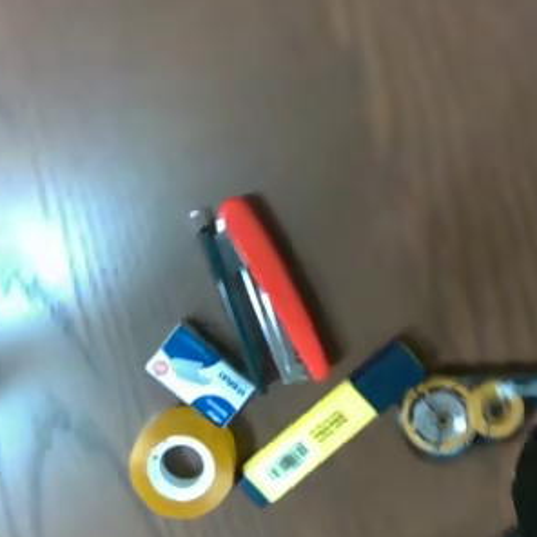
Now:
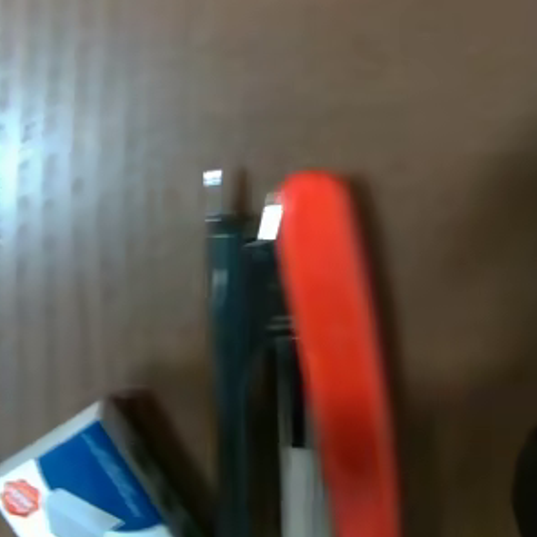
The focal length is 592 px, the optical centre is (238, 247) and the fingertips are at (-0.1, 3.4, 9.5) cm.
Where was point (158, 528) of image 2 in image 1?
[219, 362]
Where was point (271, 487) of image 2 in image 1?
[258, 331]
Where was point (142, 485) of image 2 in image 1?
[207, 346]
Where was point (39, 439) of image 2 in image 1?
[161, 342]
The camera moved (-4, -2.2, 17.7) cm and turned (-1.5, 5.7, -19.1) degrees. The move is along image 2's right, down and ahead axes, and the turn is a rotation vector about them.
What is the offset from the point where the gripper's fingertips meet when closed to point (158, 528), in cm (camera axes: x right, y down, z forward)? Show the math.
Match in image 1: (219, 362)
Lens distortion: small
Without the rotation = (219, 362) rotated by (1.5, -5.7, 19.1) degrees = (127, 325)
Shift in y = 325 - 528 = -203 px
Pixels from centre = 325 - 247 = 78 px
Depth = (focal length * move down - pixels from centre * move ahead) / shift = (592 * (-2.2) - 78 * 17.7) / (-203) = (-1302.4 - 1380.6) / (-203) = -2683 / (-203) = 13.2 cm
Right of the camera = (x - centre x) * depth / focal length = (158 - 238) * 13.2 / 592 = -1.8 cm
Down from the camera = (y - centre y) * depth / focal length = (528 - 247) * 13.2 / 592 = 6.3 cm
From the fingertips = (right, down, depth) - fingertips = (-1.8, 6.3, 13.2) - (-0.1, 3.4, 9.5) = (-1.7, 2.9, 3.7) cm
Between the fingers? no
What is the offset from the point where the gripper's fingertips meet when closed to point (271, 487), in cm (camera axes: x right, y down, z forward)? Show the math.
Match in image 1: (258, 331)
Lens distortion: small
Without the rotation = (258, 331) rotated by (1.5, -5.7, 19.1) degrees = (174, 308)
Shift in y = 308 - 487 = -179 px
Pixels from centre = 308 - 247 = 61 px
Depth = (focal length * move down - pixels from centre * move ahead) / shift = (592 * (-2.2) - 61 * 17.7) / (-179) = (-1302.4 - 1079.7) / (-179) = -2382.1 / (-179) = 13.3 cm
Right of the camera = (x - centre x) * depth / focal length = (271 - 238) * 13.3 / 592 = 0.7 cm
Down from the camera = (y - centre y) * depth / focal length = (487 - 247) * 13.3 / 592 = 5.4 cm
From the fingertips = (right, down, depth) - fingertips = (0.7, 5.4, 13.3) - (-0.1, 3.4, 9.5) = (0.8, 2.0, 3.8) cm
Between the fingers? no
